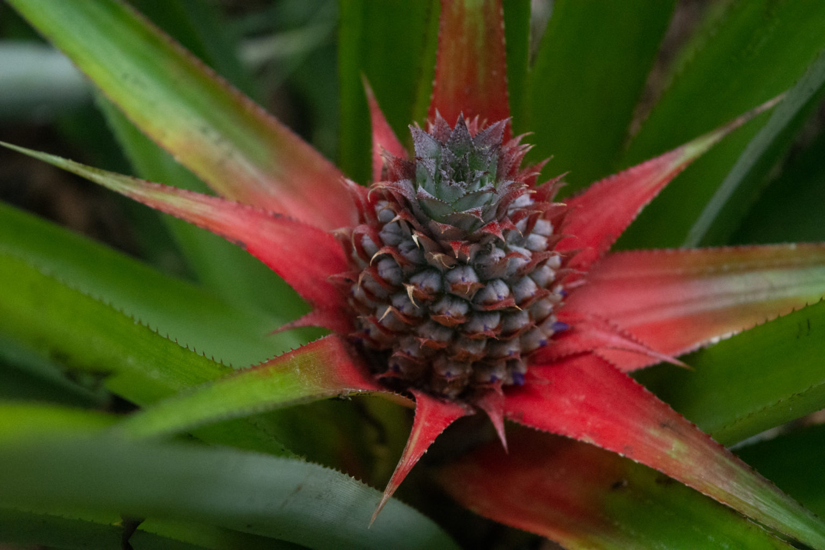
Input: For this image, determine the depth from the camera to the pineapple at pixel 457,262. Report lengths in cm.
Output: 25.3 centimetres
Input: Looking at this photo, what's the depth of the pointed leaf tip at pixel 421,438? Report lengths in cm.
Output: 23.9 centimetres
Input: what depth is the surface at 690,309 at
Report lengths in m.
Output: 0.302 metres
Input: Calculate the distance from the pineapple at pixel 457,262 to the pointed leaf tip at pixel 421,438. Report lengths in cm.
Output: 5.4 centimetres
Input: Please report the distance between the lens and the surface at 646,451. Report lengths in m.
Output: 0.247 metres
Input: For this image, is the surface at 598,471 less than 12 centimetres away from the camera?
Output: No
